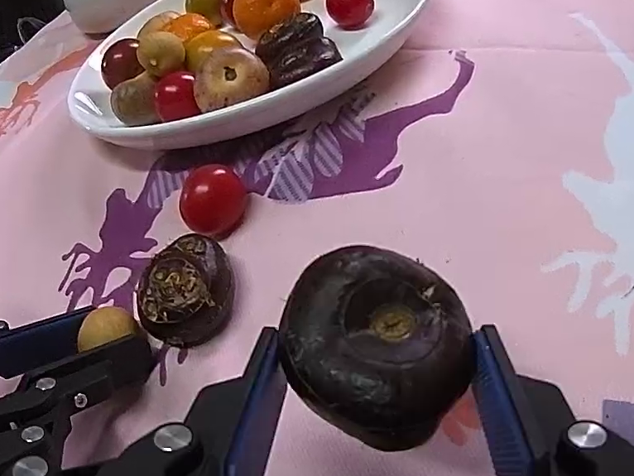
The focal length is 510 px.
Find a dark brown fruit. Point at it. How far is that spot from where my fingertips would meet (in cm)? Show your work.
Where the fingertips would meet: pixel (387, 351), depth ≈ 12.9 cm
Dark brown fruit: pixel (377, 346), depth ≈ 10.6 cm
Forward = object depth − fingertip depth = 10.6 − 12.9 = -2.3 cm
Right of the fingertips ≈ -0.2 cm
Down from the fingertips ≈ -0.8 cm
Total distance = √(forward² + right² + down²) = √((-2.3)² + (-0.2)² + (-0.8)²) = 2.4 cm
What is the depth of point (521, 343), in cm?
15.9
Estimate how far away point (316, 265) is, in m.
0.12
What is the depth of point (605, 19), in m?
0.28
